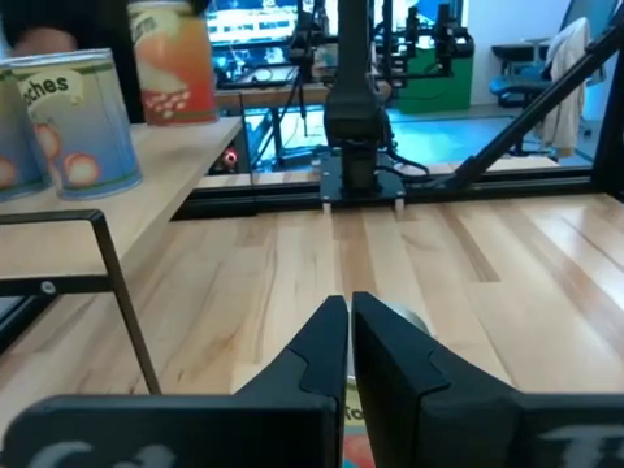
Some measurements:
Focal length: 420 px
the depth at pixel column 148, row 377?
24.8 cm
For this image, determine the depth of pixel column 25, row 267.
22.9 cm
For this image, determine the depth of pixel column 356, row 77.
56.0 cm
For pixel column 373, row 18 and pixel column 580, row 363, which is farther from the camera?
pixel column 373, row 18
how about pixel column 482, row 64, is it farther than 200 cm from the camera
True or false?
true
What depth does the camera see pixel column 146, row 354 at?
24.6 cm
